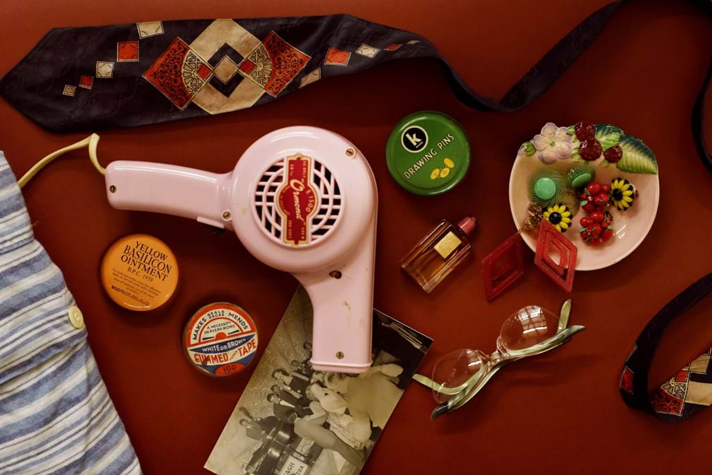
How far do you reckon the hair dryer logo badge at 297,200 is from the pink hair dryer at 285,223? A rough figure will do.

distance from the hair dryer logo badge at 297,200 to the pink hair dryer at 285,223 is roughly 20 millimeters

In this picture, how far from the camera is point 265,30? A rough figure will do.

In camera coordinates, point 265,30 has a depth of 684 millimeters.

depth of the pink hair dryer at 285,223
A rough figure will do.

The range from the camera to the pink hair dryer at 285,223 is 641 millimeters.

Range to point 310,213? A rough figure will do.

Looking through the camera, point 310,213 is about 638 millimeters away.

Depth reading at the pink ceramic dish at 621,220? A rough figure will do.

The distance between the lens and the pink ceramic dish at 621,220 is 686 millimeters.

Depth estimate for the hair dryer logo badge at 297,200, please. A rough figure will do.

Measured from the camera, the hair dryer logo badge at 297,200 is 639 millimeters away.

